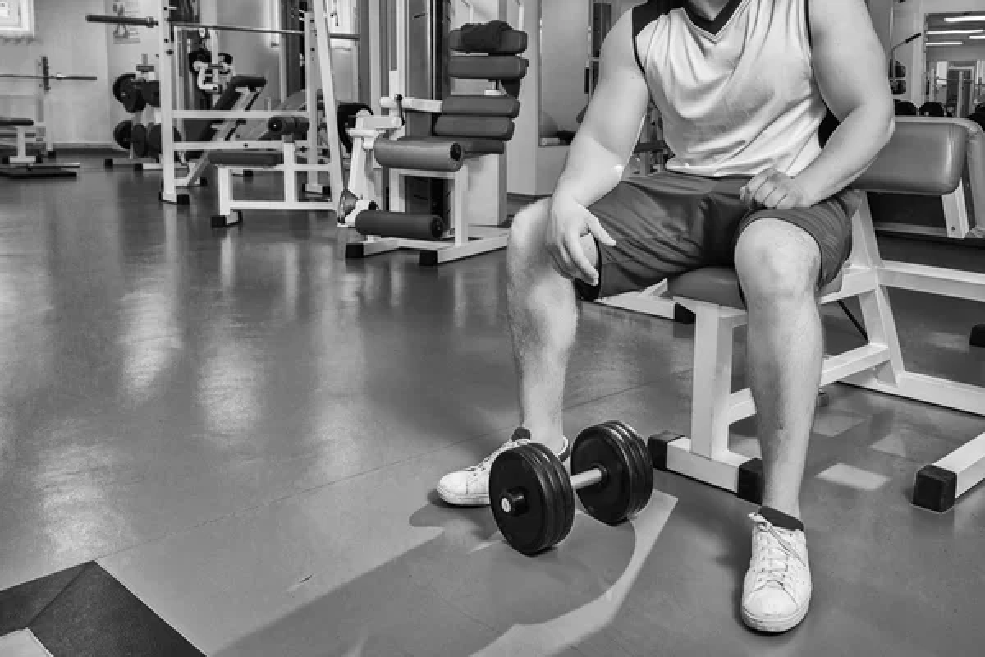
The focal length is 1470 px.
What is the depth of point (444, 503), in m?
2.854
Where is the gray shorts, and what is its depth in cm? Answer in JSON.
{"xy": [700, 229], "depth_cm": 281.9}
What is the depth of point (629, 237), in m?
2.799
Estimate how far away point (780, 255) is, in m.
2.517
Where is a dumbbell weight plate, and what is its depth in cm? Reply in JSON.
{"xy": [537, 496], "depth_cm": 254.2}
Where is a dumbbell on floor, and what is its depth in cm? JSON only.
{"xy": [554, 490], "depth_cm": 253.3}
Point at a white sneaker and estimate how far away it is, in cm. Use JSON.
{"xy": [480, 475], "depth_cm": 283.6}
